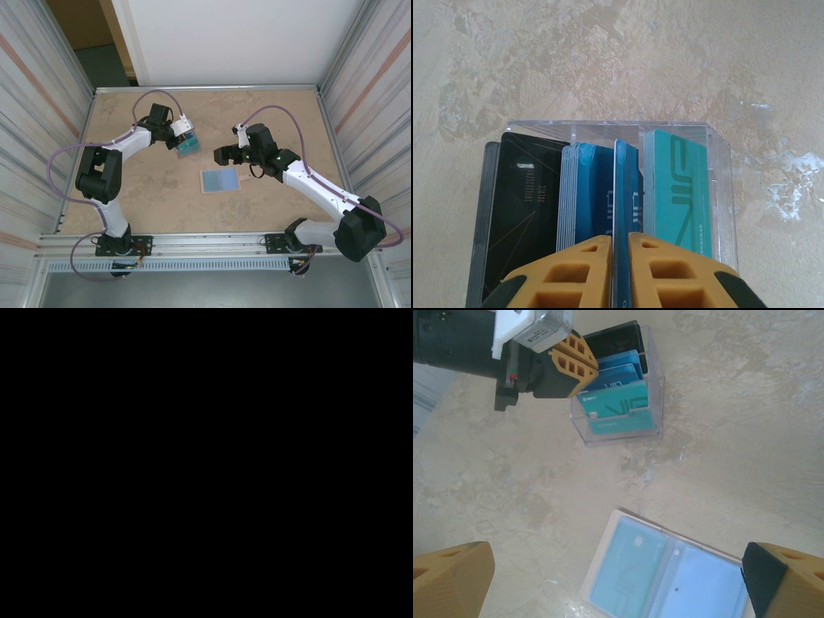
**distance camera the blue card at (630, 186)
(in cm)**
10.9 centimeters.

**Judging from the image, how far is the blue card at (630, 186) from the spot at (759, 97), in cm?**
11.6 centimeters.

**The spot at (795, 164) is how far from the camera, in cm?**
15.1 centimeters.

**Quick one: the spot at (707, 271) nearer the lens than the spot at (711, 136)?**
Yes.

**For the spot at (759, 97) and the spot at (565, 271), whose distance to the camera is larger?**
The spot at (759, 97).

